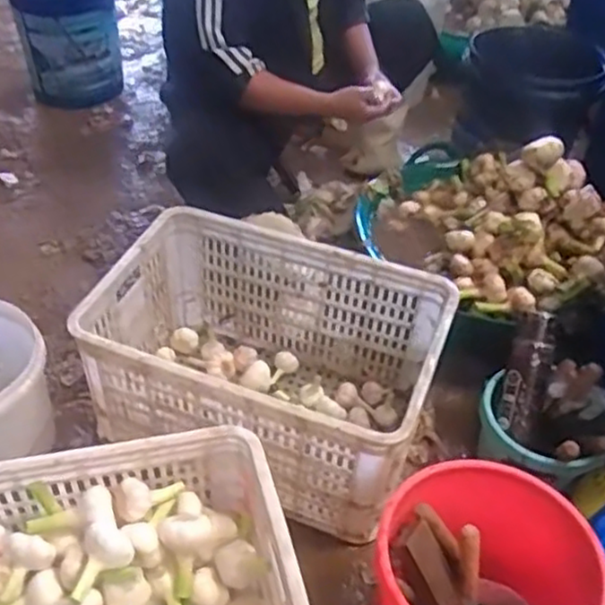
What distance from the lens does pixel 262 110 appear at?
1.494 m

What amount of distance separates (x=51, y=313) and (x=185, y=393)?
56.6 cm

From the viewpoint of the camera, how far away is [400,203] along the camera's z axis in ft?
5.205

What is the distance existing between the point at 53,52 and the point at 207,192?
678mm

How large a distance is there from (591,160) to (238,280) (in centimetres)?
92.7

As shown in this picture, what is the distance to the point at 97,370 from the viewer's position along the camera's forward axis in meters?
1.060

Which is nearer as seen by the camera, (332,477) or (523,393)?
(332,477)

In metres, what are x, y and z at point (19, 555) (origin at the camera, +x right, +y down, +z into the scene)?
(-0.354, 0.316, 0.846)

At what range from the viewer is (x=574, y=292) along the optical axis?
131.6 cm

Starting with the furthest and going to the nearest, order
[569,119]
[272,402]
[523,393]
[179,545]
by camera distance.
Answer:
1. [569,119]
2. [523,393]
3. [272,402]
4. [179,545]

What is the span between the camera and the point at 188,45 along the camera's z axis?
55.72 inches

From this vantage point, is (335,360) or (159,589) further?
(335,360)

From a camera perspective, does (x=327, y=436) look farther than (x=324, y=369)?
No

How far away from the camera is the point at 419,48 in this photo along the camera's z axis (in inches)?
66.99

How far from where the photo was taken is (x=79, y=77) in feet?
6.709

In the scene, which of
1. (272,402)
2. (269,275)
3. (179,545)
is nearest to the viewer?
(179,545)

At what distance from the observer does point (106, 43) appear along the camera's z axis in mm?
2035

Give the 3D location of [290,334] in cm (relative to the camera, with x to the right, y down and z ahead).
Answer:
(-2.4, 6.4, 136.6)

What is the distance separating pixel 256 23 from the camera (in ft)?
4.692

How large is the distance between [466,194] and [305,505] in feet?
2.777

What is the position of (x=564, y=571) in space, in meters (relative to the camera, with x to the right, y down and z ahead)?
(0.339, 0.350, 0.916)

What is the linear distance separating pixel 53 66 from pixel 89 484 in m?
1.526

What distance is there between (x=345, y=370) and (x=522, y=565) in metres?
0.532
